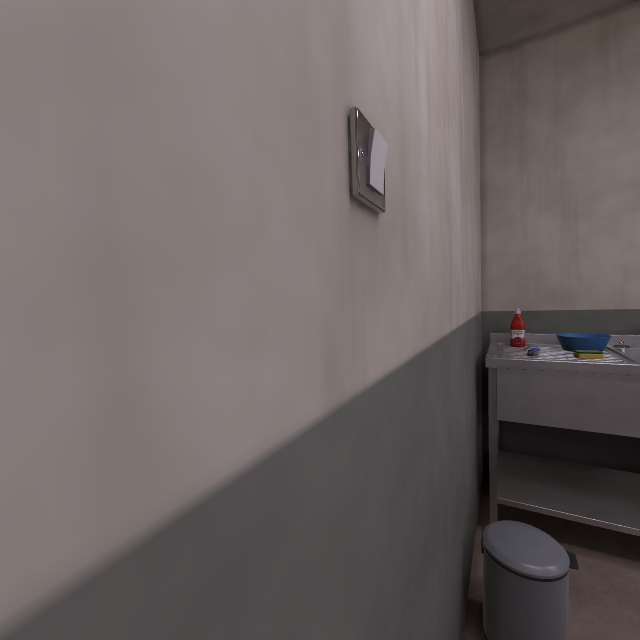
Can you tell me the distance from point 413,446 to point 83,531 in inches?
20.34

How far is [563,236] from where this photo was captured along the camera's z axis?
193.4cm

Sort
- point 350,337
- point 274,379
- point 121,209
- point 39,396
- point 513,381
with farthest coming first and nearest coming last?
1. point 513,381
2. point 350,337
3. point 274,379
4. point 121,209
5. point 39,396

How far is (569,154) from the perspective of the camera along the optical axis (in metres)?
1.896

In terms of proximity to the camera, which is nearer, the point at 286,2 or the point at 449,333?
the point at 286,2

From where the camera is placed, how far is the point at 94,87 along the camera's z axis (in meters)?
0.125

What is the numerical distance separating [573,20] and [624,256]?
4.374 feet

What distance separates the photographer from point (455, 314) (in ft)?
3.399

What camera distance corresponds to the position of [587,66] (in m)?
1.834

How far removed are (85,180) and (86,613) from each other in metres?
0.159

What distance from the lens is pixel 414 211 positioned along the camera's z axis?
57.0 centimetres

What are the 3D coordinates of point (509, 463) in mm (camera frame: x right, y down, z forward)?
(1127, 853, 1975)

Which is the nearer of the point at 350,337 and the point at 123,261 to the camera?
the point at 123,261

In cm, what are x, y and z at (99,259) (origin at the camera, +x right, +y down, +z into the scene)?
(-8.4, -2.3, 12.7)

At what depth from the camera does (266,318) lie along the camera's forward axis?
0.215 m

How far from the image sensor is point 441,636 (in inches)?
31.04

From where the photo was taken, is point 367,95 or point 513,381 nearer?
point 367,95

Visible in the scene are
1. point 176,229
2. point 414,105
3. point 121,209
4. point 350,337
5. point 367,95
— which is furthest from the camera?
point 414,105

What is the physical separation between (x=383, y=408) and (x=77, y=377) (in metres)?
0.356

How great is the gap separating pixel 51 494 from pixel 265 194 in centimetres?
18.2

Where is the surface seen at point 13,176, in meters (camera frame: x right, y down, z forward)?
(-0.096, -0.045, 0.105)

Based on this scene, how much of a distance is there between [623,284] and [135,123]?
2420 millimetres

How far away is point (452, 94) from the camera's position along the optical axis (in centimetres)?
99.7
